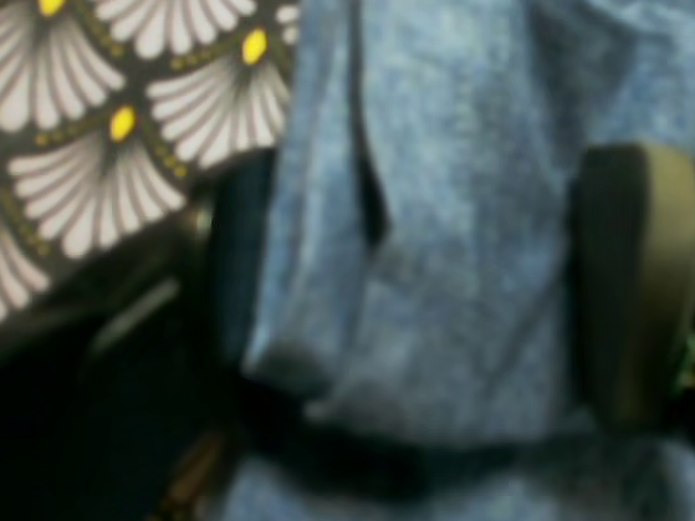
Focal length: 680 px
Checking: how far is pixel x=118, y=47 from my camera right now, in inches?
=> ~5.4 inches
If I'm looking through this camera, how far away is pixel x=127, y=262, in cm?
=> ~8.7 centimeters
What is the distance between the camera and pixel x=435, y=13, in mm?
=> ~102 millimeters
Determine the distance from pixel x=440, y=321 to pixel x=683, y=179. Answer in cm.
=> ~3.7 centimeters
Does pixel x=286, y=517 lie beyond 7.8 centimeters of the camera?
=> Yes
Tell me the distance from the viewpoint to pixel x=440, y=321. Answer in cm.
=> ~9.4 centimeters
